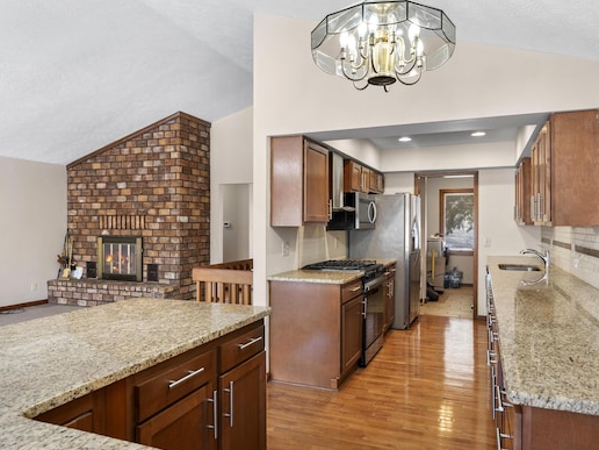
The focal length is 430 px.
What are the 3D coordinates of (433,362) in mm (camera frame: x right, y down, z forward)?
(1254, 1280, 3906)

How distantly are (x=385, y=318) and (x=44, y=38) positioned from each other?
14.3 feet

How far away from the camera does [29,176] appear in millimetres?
6441

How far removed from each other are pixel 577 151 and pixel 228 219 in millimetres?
6027

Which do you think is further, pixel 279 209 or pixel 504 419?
pixel 279 209

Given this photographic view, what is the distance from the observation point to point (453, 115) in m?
2.89

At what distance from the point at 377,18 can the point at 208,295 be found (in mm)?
2600

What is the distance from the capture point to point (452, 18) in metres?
2.50

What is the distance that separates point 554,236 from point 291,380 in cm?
303

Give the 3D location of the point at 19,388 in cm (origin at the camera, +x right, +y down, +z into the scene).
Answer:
(-72, 42, 113)

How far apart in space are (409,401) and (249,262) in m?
2.26

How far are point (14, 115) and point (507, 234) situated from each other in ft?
20.6

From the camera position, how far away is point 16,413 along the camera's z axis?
995mm

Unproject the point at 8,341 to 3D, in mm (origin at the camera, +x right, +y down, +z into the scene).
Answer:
(-1038, 416, 1573)

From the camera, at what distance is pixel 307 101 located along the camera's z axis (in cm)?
340

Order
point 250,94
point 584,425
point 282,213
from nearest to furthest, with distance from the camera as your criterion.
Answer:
point 584,425 → point 282,213 → point 250,94

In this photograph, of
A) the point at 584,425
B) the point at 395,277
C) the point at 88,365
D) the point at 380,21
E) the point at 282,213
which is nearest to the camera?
the point at 584,425

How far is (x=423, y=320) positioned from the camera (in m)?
5.66

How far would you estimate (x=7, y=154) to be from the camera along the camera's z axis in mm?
6067

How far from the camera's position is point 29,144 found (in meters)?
5.96

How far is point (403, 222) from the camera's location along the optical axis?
512cm

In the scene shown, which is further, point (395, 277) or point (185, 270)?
point (185, 270)
